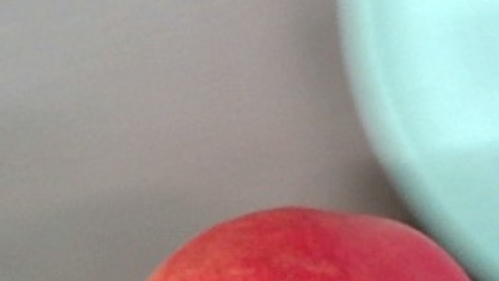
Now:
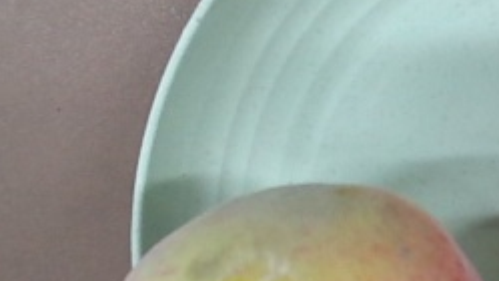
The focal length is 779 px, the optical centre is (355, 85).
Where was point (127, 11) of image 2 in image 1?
out of view
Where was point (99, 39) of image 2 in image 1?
out of view
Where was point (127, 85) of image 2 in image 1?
out of view
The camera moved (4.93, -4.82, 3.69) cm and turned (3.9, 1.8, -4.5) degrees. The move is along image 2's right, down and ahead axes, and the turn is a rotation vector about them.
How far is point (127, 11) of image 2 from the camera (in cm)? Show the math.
Match in image 1: out of view, so can't triangulate
Depth by eye ≈ 21.6 cm
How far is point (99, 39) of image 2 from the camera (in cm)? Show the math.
Match in image 1: out of view, so can't triangulate
Depth by eye ≈ 21.8 cm
